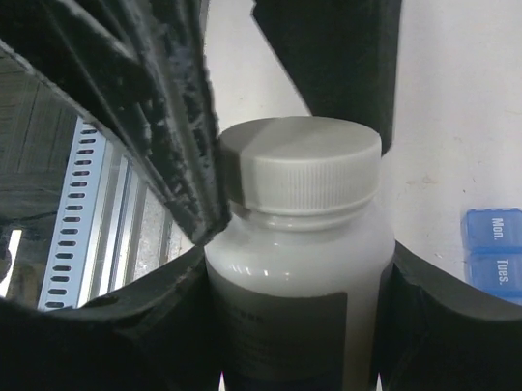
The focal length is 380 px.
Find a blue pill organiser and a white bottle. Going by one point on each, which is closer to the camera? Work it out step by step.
Blue pill organiser: at (493, 229), depth ≈ 25.4 cm
White bottle: at (300, 266), depth ≈ 8.8 cm
Compare the depths: 8.8 < 25.4
Answer: white bottle
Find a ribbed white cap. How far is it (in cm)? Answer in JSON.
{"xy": [298, 165], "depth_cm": 8.0}
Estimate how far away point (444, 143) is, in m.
0.297
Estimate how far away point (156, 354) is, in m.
0.069
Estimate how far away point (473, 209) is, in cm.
26.2
